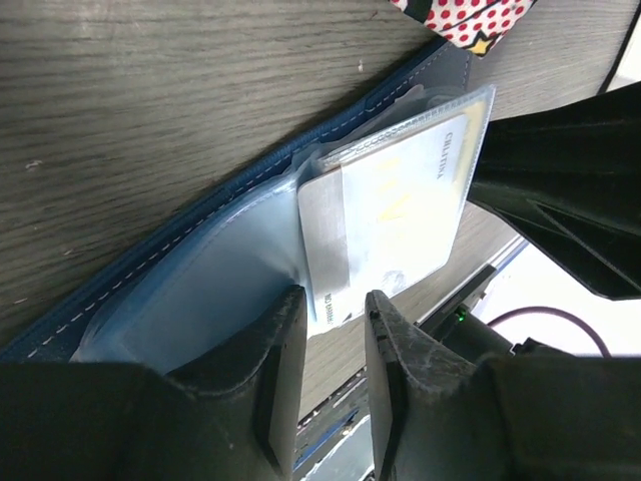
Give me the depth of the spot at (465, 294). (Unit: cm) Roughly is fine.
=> 41 centimetres.
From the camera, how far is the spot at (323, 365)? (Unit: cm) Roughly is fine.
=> 23 centimetres.
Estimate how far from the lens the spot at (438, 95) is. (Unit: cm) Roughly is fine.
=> 12 centimetres.
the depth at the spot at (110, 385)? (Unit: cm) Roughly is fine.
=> 3 centimetres.
